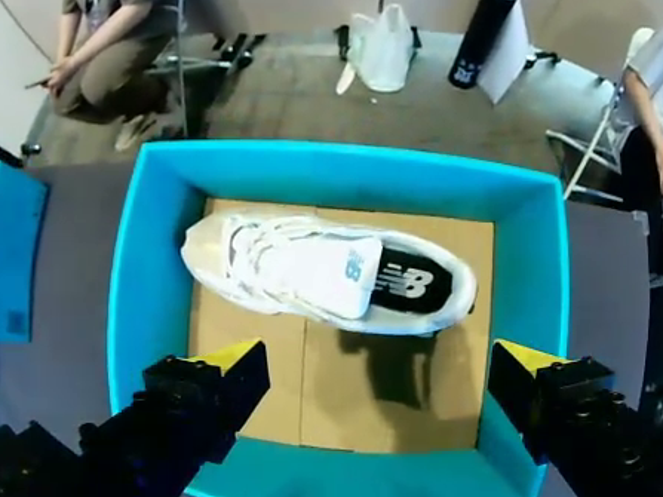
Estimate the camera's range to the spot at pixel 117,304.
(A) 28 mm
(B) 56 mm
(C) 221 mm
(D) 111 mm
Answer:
C
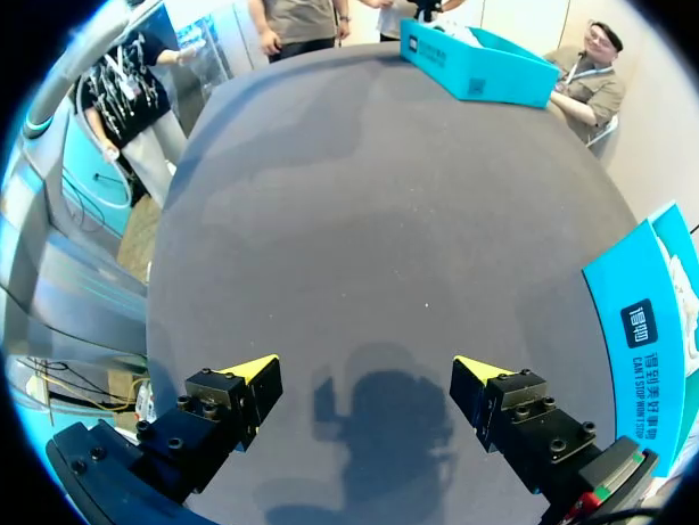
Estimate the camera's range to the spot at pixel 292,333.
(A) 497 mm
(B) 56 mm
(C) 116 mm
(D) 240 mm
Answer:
D
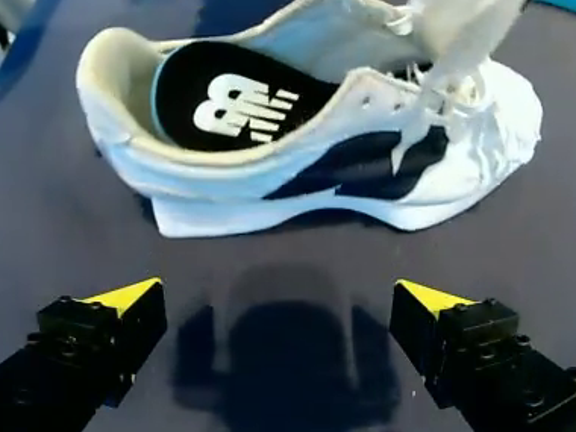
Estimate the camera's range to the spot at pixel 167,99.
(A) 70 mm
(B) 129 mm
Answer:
B
